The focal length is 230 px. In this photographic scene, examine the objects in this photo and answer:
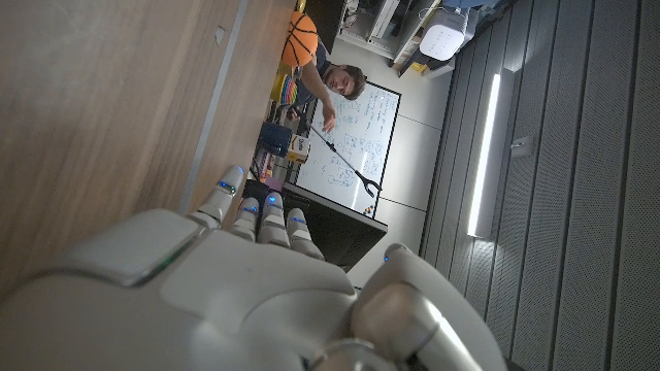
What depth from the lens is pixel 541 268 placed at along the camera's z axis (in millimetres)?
1307

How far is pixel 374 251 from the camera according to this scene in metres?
2.384

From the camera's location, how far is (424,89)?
263.3 centimetres

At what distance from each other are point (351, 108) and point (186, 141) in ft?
6.940

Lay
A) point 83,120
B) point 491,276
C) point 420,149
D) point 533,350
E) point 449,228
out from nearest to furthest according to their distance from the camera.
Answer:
1. point 83,120
2. point 533,350
3. point 491,276
4. point 449,228
5. point 420,149

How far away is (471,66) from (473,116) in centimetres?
60.5

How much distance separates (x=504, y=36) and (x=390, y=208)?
5.774ft

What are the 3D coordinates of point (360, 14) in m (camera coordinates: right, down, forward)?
(0.357, -1.667, 2.338)

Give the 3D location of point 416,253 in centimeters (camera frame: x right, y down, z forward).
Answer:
(98.0, 62.0, 247.0)

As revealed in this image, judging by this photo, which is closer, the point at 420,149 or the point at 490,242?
the point at 490,242

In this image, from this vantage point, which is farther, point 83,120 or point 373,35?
point 373,35

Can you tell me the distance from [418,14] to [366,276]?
2234 mm

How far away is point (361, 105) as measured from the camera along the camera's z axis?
220.2 cm

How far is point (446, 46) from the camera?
194.4 centimetres

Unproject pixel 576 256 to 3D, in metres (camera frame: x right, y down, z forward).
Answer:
(1.284, 0.307, 1.167)

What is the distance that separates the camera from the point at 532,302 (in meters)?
1.313

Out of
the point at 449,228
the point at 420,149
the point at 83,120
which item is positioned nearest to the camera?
the point at 83,120

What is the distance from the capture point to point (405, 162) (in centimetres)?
252.8

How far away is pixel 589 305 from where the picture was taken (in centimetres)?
107.7

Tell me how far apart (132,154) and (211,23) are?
136 millimetres

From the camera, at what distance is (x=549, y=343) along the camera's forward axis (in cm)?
118.9

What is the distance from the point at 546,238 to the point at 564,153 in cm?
47.9
